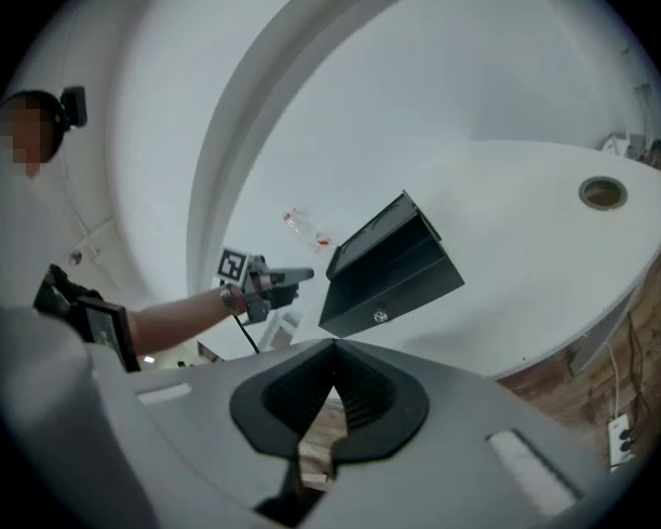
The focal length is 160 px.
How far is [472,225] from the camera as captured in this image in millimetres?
203

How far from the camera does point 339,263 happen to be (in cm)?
38.4

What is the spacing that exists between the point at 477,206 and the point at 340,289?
31.7 cm

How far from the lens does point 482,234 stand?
0.179 metres

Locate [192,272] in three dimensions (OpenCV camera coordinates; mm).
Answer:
(-1041, 64, 1029)

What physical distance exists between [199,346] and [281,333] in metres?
3.035

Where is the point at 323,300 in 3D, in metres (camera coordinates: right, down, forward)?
(-0.022, 0.114, 0.506)

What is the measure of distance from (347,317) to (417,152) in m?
0.572

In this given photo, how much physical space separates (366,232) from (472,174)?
0.289 metres

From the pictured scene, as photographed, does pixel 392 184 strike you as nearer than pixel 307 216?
Yes

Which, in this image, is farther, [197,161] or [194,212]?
[194,212]

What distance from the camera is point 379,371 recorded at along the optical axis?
6.8 centimetres

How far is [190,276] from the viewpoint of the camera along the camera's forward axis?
1029 mm

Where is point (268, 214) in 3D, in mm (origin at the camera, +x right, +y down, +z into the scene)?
(-292, -235, 723)

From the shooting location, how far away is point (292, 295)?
0.358 metres

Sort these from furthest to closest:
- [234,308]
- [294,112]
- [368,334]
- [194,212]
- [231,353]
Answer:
[231,353] → [194,212] → [294,112] → [234,308] → [368,334]

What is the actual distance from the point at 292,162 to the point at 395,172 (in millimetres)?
395

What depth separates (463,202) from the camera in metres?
0.250

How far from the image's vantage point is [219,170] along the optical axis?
621mm

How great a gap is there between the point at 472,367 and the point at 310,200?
681 mm

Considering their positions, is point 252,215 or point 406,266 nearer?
point 406,266

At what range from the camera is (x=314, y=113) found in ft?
1.477

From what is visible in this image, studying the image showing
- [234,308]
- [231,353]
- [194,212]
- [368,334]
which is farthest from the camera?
[231,353]
